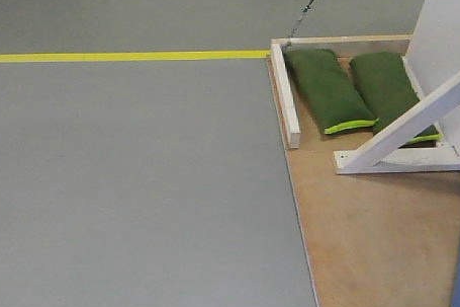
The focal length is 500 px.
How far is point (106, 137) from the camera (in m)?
1.801
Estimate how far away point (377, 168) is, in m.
1.665
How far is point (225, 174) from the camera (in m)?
1.689
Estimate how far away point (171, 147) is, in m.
1.777
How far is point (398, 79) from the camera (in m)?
1.862
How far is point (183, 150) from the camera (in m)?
1.766
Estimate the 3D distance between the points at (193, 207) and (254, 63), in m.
0.795
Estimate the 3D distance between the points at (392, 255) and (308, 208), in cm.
28.3
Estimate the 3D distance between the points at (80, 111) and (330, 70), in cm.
96.7
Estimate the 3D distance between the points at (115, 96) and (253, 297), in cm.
98.9
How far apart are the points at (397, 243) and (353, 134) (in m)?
0.451
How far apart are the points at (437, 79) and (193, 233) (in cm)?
103.5
